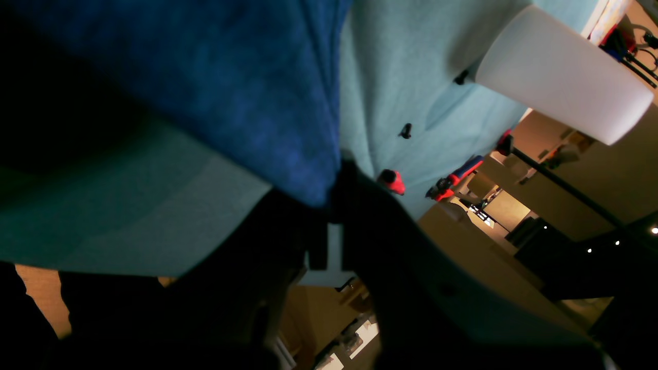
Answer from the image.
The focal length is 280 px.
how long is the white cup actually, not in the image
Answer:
Approximately 138 mm
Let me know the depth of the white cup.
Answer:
Approximately 250 mm
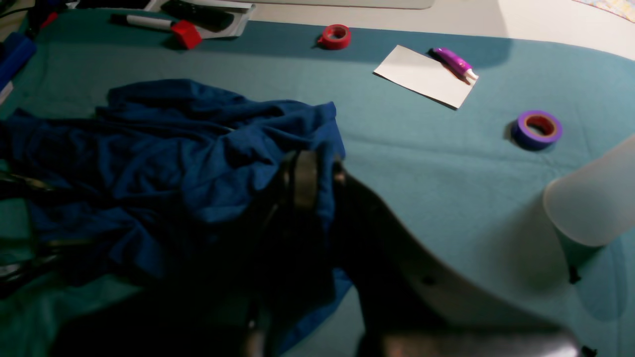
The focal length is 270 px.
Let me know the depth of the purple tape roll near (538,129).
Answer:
Approximately 343 mm
